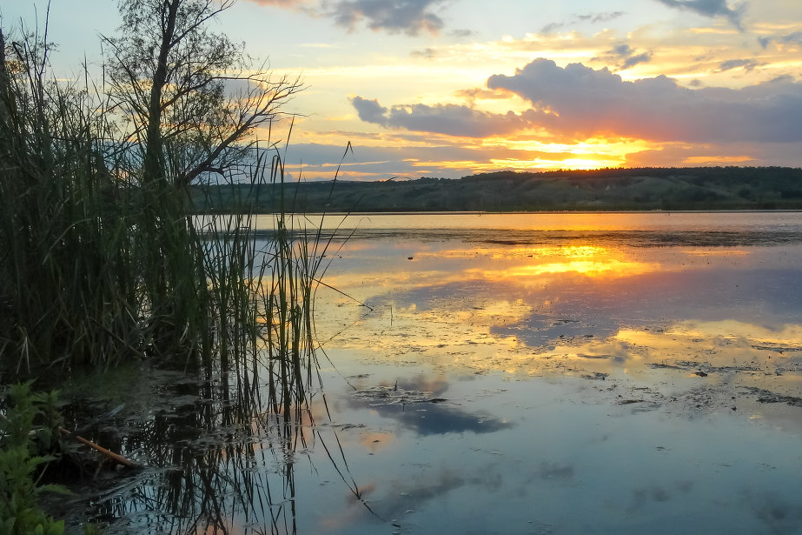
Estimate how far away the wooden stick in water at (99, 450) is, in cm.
310.3
